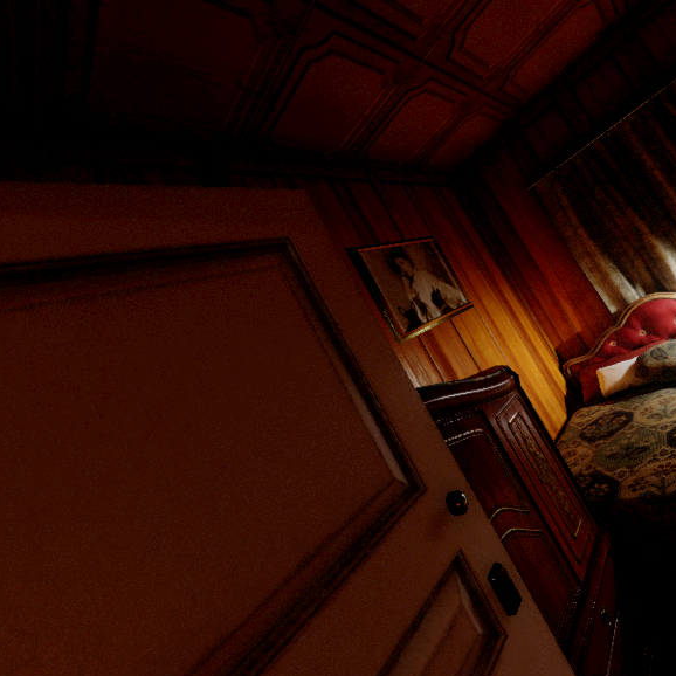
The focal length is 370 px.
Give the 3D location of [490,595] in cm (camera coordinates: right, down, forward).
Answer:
(35, 59, 83)

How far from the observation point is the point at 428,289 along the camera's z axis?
2.56 m

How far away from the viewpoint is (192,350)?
672mm

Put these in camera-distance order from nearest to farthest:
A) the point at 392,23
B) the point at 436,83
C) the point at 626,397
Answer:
the point at 392,23
the point at 436,83
the point at 626,397

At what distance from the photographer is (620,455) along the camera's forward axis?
200 cm

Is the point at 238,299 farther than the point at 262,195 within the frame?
No

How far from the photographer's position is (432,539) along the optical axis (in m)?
0.80

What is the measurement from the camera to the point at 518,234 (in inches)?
137

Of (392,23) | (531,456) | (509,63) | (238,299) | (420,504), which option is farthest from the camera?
(509,63)

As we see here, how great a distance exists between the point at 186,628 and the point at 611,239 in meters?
3.66

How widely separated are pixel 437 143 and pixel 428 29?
3.86ft

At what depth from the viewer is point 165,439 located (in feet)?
1.92

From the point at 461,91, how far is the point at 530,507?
8.30 feet

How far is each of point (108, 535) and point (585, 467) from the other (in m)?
2.39

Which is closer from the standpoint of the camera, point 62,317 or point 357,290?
point 62,317

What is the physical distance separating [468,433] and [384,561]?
711mm

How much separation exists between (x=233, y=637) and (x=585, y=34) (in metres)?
3.75

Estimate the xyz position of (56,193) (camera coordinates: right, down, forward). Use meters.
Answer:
(-0.47, -0.24, 0.65)

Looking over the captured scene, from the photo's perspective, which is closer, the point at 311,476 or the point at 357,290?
the point at 311,476

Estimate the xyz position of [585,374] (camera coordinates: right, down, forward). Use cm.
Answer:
(213, 32, 312)

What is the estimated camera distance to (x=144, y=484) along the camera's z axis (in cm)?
54

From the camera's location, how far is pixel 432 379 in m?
2.19

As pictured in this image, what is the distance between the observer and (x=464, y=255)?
3170 mm
